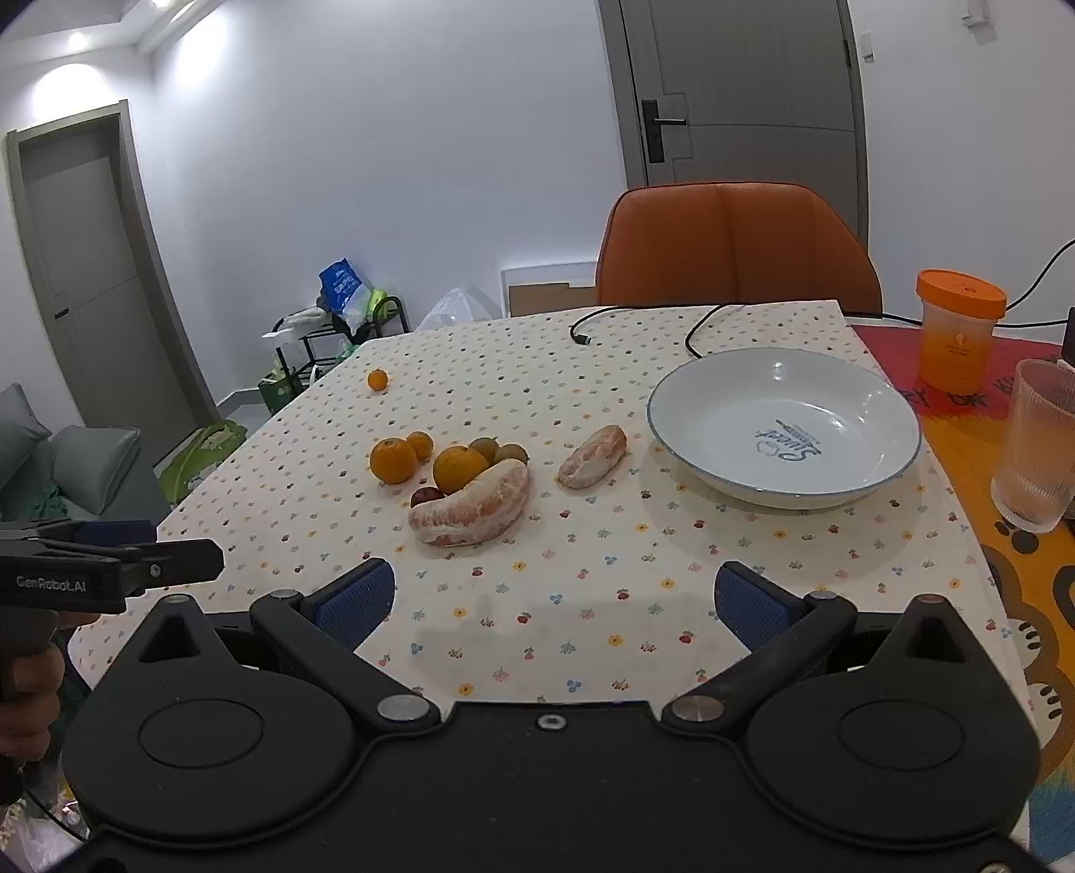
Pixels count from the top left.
After rotating this photo by 360 degrees, is the orange-lidded cup to the right or left of the orange near (394, 462)?
right

Starting from the middle of the photo, should the arm slide left or right to touch the orange-lidded cup?
right

Suppose the picture is shown in a mirror. Does the white bowl near (785, 428) then appear on the right?
no

If the gripper ignored the item closer to the image's top edge, which of the orange-lidded cup or the orange near (394, 462) would it pick?
the orange

